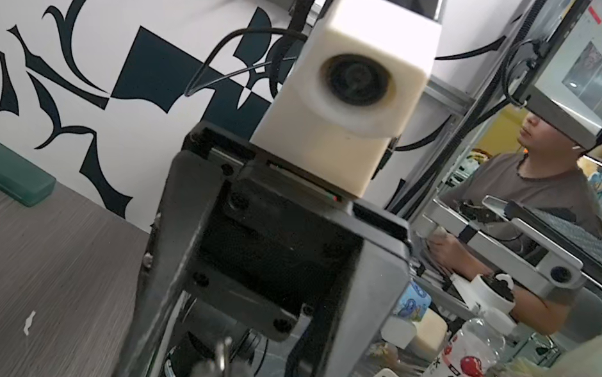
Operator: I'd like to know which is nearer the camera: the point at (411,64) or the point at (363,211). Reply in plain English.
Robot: The point at (411,64) is in front.
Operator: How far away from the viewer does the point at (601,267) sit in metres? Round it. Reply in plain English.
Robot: That's 0.55 m.
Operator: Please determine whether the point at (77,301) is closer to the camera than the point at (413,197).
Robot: Yes.
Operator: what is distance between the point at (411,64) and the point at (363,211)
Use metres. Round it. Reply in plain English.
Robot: Estimated: 0.07 m.
